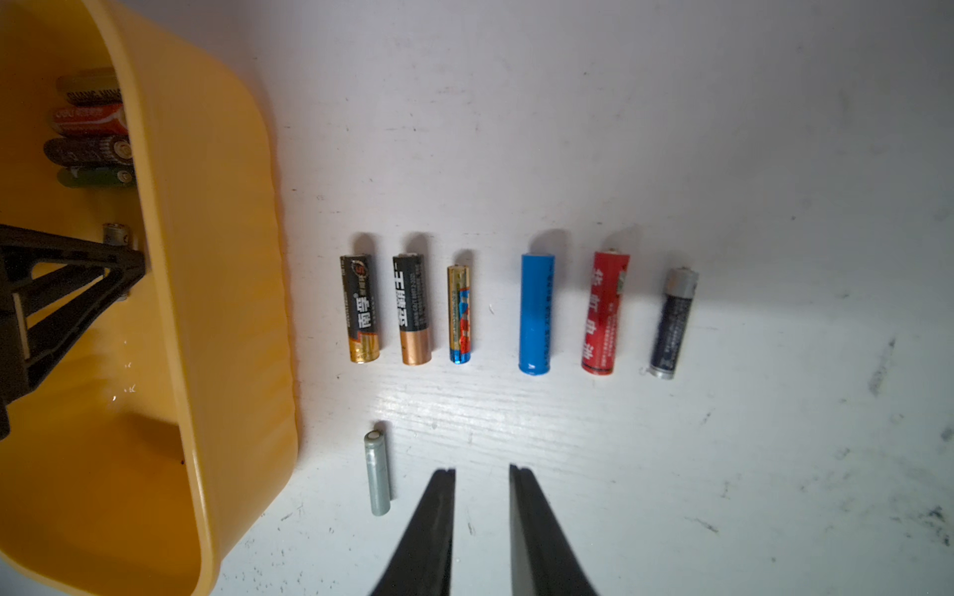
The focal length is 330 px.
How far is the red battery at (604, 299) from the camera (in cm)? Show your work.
Actual span ≈ 4.7 cm
Edge pixels: (594, 374), (612, 251)
Apparent span = √((612 - 594)² + (374 - 251)²) = 124 px
Depth = focal length × actual span / apparent span = 330 × 4.7 / 124 = 12.5 cm
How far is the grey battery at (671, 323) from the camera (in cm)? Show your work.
Actual span ≈ 4.2 cm
Edge pixels: (658, 377), (685, 267)
Apparent span = √((685 - 658)² + (377 - 267)²) = 113 px
Depth = focal length × actual span / apparent span = 330 × 4.2 / 113 = 12.3 cm
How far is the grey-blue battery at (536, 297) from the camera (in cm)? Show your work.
Actual span ≈ 4.8 cm
Edge pixels: (534, 375), (538, 255)
Apparent span = √((538 - 534)² + (375 - 255)²) = 120 px
Depth = focal length × actual span / apparent span = 330 × 4.8 / 120 = 13.2 cm
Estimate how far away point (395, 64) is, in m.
0.143
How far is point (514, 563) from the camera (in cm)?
8.9
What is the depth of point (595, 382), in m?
0.151
